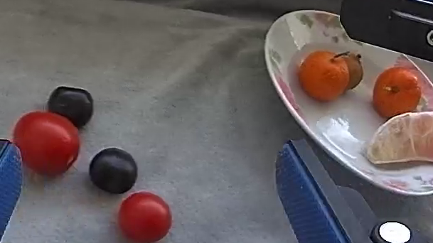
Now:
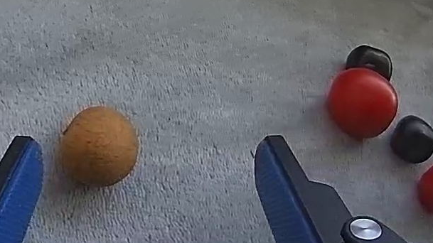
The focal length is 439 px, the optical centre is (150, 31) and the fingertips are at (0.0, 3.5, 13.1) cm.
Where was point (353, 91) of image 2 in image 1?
[31, 135]
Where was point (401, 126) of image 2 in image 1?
[95, 159]
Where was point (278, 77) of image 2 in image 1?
out of view
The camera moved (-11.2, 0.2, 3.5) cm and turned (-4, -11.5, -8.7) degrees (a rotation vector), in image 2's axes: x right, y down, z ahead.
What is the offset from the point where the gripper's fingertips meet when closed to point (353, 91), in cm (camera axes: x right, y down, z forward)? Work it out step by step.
Same point in image 1: (31, 135)
Lens distortion: too large to triangulate
Depth by eye ≈ 17.3 cm
Right of the camera ≈ 8.7 cm
Down from the camera ≈ 2.6 cm
Offset = (right, down, depth) - fingertips = (8.7, 2.6, 17.3) - (0.0, 3.5, 13.1) = (8.7, -0.9, 4.2) cm
Is that point where the fingertips would close? no
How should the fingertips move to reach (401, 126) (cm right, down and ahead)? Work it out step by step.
Same point in image 1: (95, 159)
Lens distortion: too large to triangulate
Depth by eye ≈ 17.9 cm
Right of the camera ≈ 11.9 cm
Down from the camera ≈ 4.5 cm
Offset = (right, down, depth) - fingertips = (11.9, 4.5, 17.9) - (0.0, 3.5, 13.1) = (11.9, 1.0, 4.8) cm
Is that point where the fingertips would close? no
